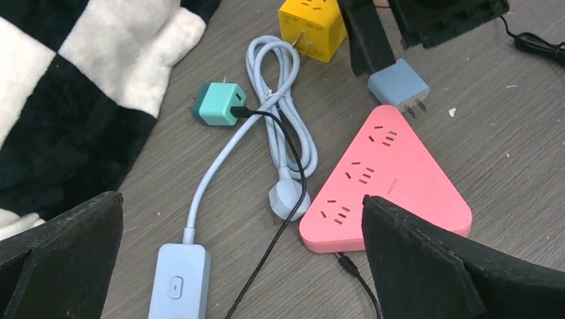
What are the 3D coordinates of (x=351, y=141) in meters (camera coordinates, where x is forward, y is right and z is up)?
(0.410, 0.068, 0.018)

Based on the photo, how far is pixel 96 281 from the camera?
0.119 metres

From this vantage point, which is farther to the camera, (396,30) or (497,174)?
(396,30)

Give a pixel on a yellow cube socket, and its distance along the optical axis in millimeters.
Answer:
(313, 17), 403 millimeters

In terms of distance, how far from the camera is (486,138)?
0.397 metres

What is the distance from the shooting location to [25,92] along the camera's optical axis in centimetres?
31.7

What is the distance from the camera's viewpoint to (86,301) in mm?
112

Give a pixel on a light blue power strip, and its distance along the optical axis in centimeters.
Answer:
[174, 310], 33.2 centimeters

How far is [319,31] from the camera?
408mm

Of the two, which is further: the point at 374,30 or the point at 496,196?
the point at 496,196

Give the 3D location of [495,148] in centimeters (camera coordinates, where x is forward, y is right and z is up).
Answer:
(39.3, 19.7, 1.1)

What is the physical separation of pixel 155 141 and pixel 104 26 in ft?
0.422

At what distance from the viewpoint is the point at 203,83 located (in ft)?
1.398

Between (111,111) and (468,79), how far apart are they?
370mm

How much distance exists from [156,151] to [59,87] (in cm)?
11.9

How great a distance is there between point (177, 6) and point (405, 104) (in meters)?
0.270

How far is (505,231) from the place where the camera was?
36.1 cm

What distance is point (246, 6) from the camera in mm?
499

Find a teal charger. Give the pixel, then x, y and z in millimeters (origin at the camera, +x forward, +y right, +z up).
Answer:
[218, 103], at (404, -65, 57)

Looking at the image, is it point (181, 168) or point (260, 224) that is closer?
point (260, 224)
